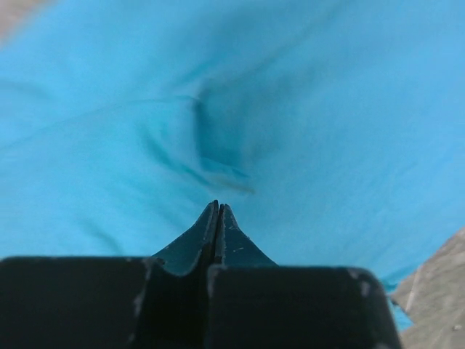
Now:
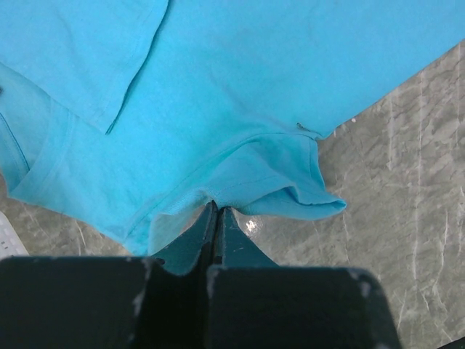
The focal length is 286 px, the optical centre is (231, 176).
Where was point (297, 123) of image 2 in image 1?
hidden
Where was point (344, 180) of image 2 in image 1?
hidden
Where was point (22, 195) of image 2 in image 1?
out of view
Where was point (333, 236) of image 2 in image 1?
out of view
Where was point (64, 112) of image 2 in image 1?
out of view
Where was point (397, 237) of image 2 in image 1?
out of view
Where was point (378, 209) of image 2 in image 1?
hidden
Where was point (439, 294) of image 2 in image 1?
out of view
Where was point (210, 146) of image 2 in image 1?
hidden
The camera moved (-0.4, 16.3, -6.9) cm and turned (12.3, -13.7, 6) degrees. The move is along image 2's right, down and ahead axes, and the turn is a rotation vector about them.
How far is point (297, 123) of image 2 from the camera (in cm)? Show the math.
Same point in image 1: hidden, so can't triangulate
Depth ≈ 26.4 cm
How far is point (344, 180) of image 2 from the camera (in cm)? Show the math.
Same point in image 1: hidden, so can't triangulate
Depth ≈ 27.3 cm
